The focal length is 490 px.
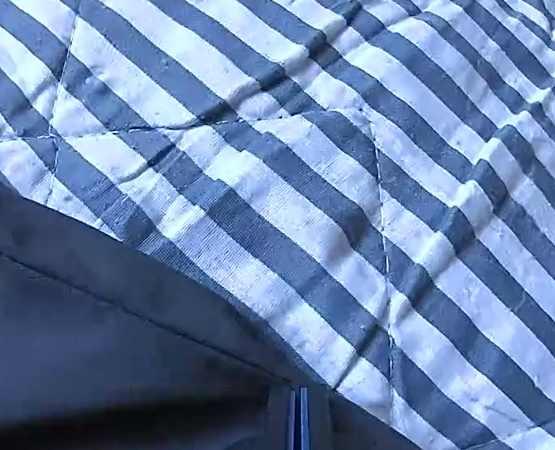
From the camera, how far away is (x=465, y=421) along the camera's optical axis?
0.414 ft

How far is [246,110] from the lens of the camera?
5.89 inches

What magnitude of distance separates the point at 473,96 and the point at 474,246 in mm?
57

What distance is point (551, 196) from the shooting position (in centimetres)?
15.4

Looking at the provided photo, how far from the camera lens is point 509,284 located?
0.142 meters

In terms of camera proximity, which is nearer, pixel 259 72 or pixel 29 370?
pixel 29 370

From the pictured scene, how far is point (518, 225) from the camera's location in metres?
0.148

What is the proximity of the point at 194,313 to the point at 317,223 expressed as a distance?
0.042 metres

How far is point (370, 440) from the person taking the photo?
8.7 cm

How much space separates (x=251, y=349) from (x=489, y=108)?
0.118 meters

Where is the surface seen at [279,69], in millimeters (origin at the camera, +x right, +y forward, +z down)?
(0, 156, -51)

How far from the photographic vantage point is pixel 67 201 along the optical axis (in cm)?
13.4

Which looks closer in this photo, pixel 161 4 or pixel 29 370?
pixel 29 370

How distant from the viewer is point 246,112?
0.149m

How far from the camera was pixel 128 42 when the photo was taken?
0.155 m

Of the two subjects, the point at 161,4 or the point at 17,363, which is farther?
the point at 161,4

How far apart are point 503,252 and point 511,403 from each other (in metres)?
0.048

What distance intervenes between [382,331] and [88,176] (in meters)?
0.095

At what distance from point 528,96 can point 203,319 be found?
0.472ft

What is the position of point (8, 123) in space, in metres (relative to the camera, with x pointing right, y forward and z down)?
(-0.087, 0.141, -0.034)

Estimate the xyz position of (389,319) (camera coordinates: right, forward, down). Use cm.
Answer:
(3.1, 13.3, 2.6)
